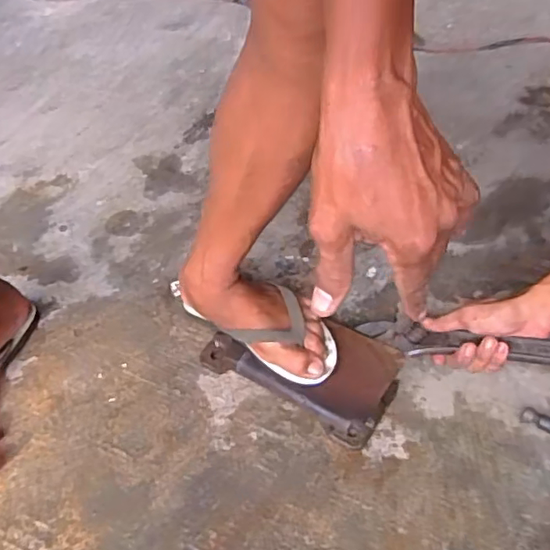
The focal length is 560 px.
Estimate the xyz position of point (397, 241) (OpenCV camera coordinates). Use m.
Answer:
(0.070, -0.018, 0.329)

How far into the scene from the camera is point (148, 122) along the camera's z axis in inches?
45.32

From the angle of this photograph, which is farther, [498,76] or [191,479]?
[498,76]

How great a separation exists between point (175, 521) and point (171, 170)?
2.107 ft

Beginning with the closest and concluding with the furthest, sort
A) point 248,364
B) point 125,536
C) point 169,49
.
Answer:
point 125,536 → point 248,364 → point 169,49

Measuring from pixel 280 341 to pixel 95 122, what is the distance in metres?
0.77

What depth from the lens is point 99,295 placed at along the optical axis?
821mm

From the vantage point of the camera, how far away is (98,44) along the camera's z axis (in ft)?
4.64

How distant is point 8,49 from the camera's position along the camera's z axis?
4.689ft

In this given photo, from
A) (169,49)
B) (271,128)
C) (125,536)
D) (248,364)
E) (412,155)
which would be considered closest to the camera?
(412,155)

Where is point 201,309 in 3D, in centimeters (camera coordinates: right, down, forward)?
(-9.2, 4.5, 68.4)

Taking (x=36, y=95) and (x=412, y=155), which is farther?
(x=36, y=95)

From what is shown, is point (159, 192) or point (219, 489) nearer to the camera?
point (219, 489)

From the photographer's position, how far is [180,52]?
1353mm

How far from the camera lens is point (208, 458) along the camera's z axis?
64.3 centimetres

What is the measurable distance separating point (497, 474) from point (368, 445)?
14.1 centimetres

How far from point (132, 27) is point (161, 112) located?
449 mm

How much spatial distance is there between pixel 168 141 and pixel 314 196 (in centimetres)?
83.1

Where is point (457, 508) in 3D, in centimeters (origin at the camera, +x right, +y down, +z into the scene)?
(19.3, 25.2, 59.3)

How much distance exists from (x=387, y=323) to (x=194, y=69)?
83.2cm

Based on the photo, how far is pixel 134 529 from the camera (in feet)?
1.93

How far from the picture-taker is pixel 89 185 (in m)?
1.01

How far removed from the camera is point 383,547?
0.57 metres
